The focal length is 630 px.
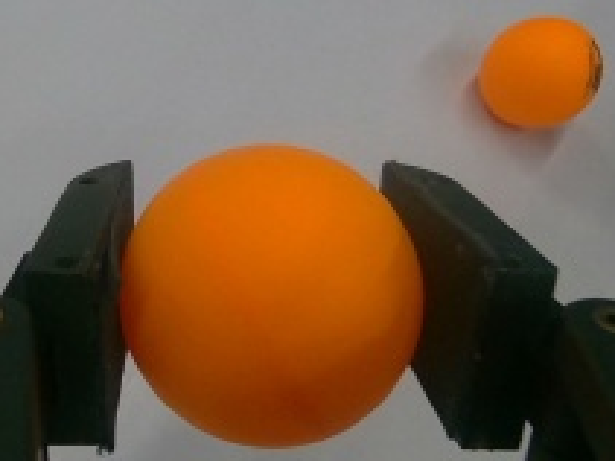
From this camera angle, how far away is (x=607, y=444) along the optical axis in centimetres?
6.8

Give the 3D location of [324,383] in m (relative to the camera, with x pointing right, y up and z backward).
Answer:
(0.002, -0.020, -0.083)

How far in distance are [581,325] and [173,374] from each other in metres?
0.049

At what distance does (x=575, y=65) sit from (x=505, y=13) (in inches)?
2.73

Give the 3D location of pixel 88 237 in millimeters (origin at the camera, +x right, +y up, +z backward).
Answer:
(-29, -1, -81)

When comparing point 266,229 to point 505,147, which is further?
point 505,147

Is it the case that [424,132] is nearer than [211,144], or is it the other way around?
[211,144]

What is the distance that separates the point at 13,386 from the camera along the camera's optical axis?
60mm

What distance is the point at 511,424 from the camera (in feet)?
0.287

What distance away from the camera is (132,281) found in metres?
0.086

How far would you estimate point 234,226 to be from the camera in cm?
8.3

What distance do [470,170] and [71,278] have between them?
19.4 centimetres

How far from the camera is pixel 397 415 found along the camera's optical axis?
0.195m

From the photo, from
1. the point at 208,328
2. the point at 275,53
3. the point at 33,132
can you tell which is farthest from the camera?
the point at 275,53

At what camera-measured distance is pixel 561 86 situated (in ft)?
0.765

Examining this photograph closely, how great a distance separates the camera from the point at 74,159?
190 millimetres

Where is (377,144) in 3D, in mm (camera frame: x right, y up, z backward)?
(24, 31, -235)

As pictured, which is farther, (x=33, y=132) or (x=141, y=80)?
(x=141, y=80)

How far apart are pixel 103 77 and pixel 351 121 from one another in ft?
0.295

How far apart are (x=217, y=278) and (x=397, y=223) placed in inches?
1.16

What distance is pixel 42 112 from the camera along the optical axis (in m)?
0.193

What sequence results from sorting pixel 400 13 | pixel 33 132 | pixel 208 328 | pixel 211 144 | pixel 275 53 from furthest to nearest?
pixel 400 13
pixel 275 53
pixel 211 144
pixel 33 132
pixel 208 328

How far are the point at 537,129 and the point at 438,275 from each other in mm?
193
